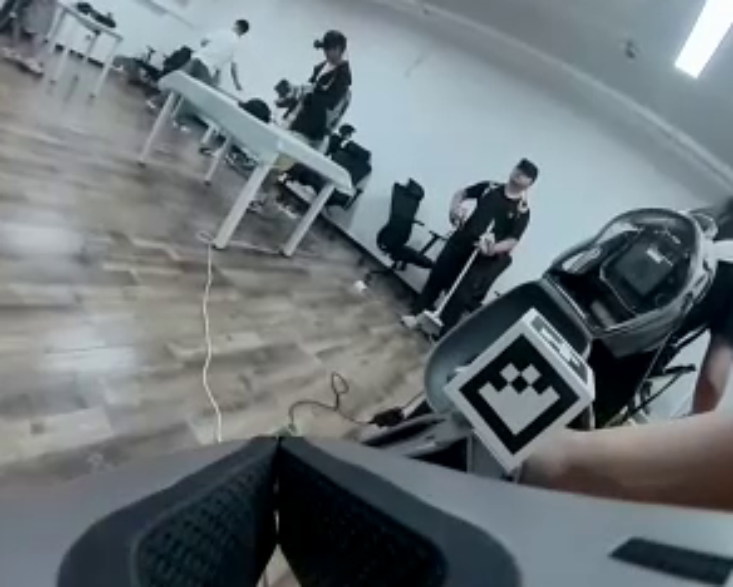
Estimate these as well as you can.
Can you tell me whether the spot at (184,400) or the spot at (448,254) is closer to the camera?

The spot at (184,400)

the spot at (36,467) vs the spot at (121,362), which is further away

The spot at (121,362)

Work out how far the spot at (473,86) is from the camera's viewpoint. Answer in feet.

Approx. 13.8 ft

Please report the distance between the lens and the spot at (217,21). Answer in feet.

Approx. 18.7 ft

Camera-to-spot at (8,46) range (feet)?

Approx. 8.4 ft

